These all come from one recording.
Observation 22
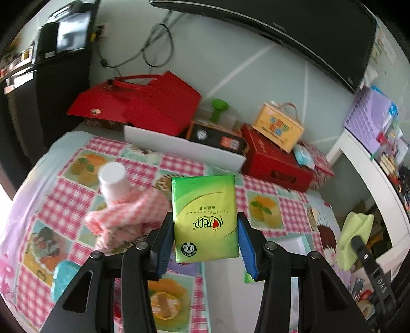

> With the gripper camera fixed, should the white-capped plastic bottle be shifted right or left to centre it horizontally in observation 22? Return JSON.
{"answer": "right"}
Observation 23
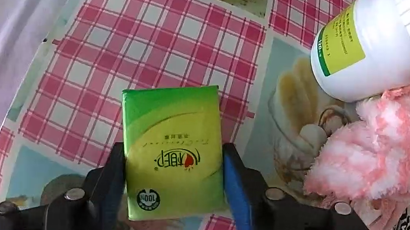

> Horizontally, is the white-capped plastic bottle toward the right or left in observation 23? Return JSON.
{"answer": "right"}
